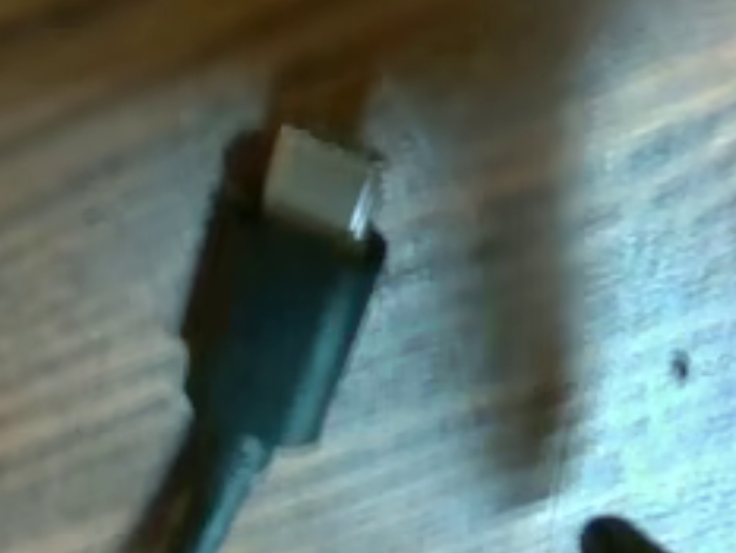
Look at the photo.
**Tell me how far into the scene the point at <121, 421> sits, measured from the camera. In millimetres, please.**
94 millimetres

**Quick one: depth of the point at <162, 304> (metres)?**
0.086 metres

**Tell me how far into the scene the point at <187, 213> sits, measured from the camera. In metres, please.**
0.080 metres

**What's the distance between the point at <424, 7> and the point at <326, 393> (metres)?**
0.034 metres

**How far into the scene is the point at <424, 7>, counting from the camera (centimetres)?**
7.2 centimetres

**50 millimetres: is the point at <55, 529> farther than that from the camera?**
yes

